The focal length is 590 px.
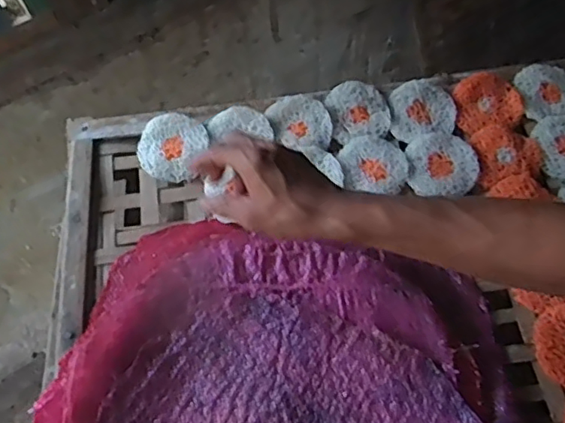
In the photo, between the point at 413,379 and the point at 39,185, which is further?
the point at 39,185

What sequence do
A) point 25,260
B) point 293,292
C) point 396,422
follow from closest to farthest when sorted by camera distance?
point 396,422 → point 293,292 → point 25,260

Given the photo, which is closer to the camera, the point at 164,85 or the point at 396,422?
the point at 396,422

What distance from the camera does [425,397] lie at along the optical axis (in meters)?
0.521

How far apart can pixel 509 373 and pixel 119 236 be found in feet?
1.320

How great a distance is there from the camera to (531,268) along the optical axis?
42.9 cm

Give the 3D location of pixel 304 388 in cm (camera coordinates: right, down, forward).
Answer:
(2.0, 16.0, 53.1)

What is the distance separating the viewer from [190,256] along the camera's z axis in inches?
22.88

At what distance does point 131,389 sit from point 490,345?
0.330 m

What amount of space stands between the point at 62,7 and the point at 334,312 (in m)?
0.670

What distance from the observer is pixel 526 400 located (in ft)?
1.735

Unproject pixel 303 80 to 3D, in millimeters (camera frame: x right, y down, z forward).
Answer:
(44, -281, 1268)

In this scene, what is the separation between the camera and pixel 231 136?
1.746ft

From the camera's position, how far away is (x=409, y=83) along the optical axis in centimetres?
66.9

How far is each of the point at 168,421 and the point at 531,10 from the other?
136.3cm

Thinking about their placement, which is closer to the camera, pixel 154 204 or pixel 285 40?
pixel 154 204

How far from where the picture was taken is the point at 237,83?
1.188m

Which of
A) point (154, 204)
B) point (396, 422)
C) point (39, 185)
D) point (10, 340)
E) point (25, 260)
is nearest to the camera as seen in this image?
point (396, 422)

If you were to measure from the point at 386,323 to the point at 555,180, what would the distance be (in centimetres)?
24.3

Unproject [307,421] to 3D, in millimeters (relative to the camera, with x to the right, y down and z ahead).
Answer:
(22, 183, 516)

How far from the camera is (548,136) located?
0.639 metres

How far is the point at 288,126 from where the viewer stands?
658 mm

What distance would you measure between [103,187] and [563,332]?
48.2 cm
